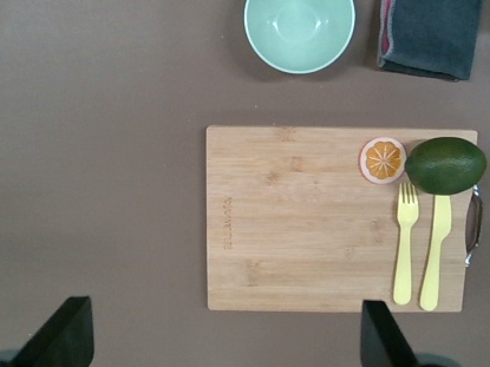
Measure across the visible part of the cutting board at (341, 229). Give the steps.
Real size: about 23.7 cm
Edges: (341, 128), (341, 310)
Size in pixels = 310 - 128 = 182 px
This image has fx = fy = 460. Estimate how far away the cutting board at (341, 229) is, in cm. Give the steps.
Depth = focal length * real size / size in pixels = 460 * 23.7 / 182 = 59.9 cm
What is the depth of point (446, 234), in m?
0.566
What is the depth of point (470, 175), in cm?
49.8
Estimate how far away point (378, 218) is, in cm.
56.7
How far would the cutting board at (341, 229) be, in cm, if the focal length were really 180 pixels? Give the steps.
Depth = focal length * real size / size in pixels = 180 * 23.7 / 182 = 23.4 cm
